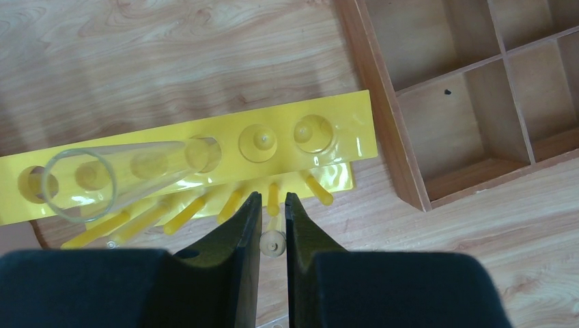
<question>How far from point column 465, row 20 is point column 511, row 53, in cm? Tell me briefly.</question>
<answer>4.3 centimetres</answer>
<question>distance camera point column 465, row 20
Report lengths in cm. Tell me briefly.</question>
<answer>About 22.6 centimetres.</answer>
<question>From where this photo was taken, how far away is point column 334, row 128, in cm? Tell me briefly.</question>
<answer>Around 16.3 centimetres.</answer>
